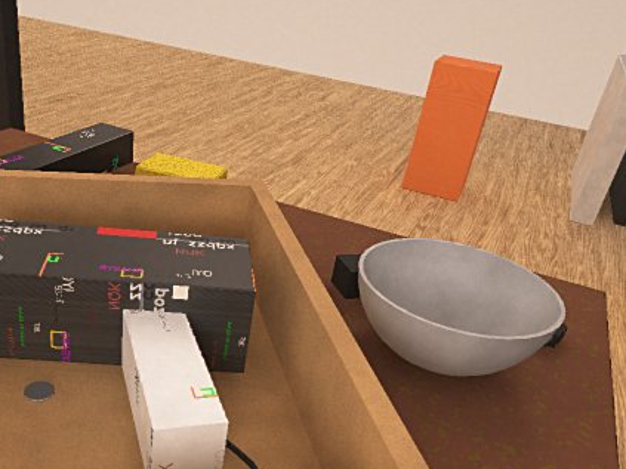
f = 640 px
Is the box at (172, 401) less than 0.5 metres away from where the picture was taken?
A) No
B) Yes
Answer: B)
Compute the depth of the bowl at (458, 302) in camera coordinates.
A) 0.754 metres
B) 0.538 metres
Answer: B)
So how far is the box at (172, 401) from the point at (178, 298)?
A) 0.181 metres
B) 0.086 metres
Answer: B)
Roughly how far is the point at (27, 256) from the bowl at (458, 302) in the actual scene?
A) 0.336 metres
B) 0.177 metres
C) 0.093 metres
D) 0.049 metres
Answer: A)
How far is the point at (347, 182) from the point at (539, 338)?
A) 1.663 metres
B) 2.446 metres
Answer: B)
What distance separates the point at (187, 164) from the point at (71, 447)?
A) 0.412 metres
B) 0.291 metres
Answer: A)
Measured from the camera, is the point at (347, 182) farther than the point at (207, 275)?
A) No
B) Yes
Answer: B)
